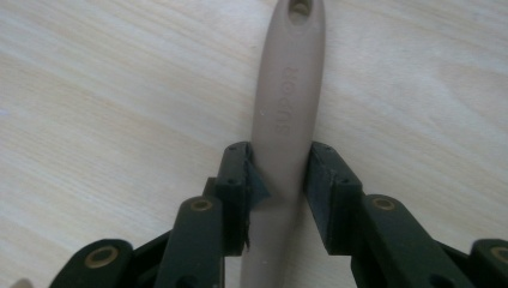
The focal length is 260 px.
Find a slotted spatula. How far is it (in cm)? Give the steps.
Position in the image: (286, 113)
Edges: (250, 139), (309, 147)
Apparent size = √((309 − 250)² + (147 − 139)²) = 60 px
Physical size ≈ 2.0 cm
Depth = focal length × physical size ÷ apparent size = 260 × 2.0 ÷ 60 = 8.7 cm
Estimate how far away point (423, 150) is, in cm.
10.5
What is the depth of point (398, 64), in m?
0.103
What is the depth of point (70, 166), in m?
0.136
